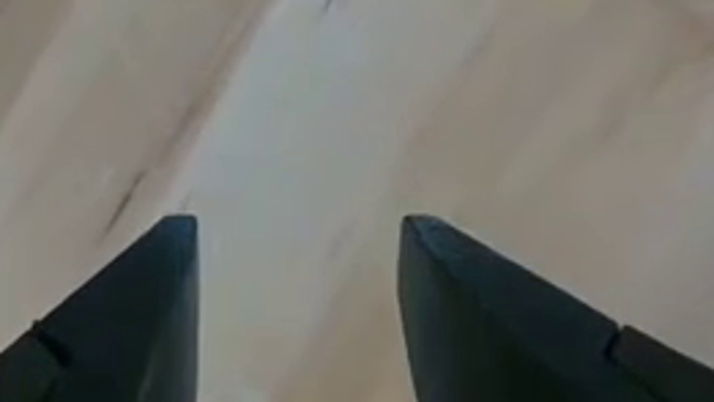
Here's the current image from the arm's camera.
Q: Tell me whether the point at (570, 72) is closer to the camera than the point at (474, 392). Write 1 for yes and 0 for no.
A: 0
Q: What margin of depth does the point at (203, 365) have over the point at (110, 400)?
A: 128 mm.
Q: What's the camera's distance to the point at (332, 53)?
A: 196 mm.
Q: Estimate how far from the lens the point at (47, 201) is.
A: 199 mm.
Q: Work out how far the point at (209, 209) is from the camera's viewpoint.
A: 195 mm.
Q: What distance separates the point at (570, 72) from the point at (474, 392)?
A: 118 mm.
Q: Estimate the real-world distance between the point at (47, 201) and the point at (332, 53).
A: 73 mm.
